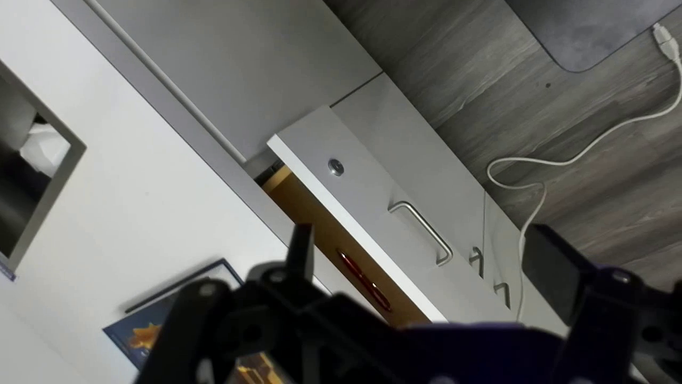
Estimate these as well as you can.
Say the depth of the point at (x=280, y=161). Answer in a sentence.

Relative to the camera, the point at (x=280, y=161) sits at a depth of 20.4 inches.

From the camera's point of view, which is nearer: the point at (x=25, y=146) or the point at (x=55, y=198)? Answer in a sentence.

Checking the point at (x=25, y=146) against the point at (x=55, y=198), the one with less depth is the point at (x=55, y=198).

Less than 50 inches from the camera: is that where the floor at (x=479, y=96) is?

Yes.

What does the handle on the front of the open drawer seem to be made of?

Shiny silver metal

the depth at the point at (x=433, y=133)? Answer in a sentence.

From the lens, the point at (x=433, y=133) is about 43.1 inches away.

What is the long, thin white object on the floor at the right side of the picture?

A white cable

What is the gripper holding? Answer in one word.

Nothing

